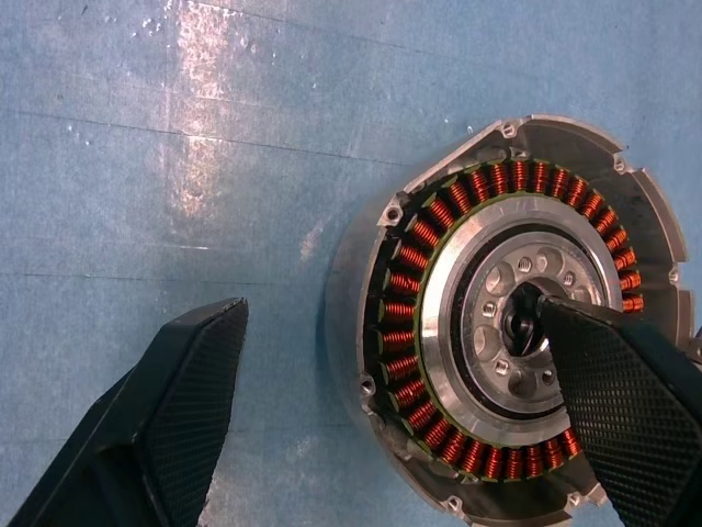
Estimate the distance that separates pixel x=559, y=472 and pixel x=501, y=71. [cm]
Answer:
12.5 cm
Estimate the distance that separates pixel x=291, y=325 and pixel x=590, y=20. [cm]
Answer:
15.4 cm
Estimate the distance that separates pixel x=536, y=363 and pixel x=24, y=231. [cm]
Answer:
12.9 cm
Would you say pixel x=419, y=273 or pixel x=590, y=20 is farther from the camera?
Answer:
pixel x=590, y=20
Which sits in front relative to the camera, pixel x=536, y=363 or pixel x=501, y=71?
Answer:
pixel x=536, y=363
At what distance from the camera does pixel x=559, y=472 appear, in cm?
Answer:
11.4 cm
